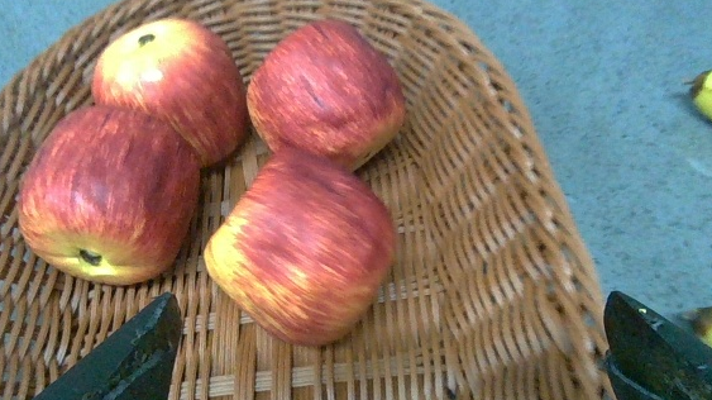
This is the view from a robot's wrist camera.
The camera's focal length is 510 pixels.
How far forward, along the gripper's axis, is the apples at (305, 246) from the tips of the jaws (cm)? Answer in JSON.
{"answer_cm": 6.3}
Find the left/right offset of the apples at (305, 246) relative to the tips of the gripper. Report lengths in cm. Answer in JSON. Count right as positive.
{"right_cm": -2.0}
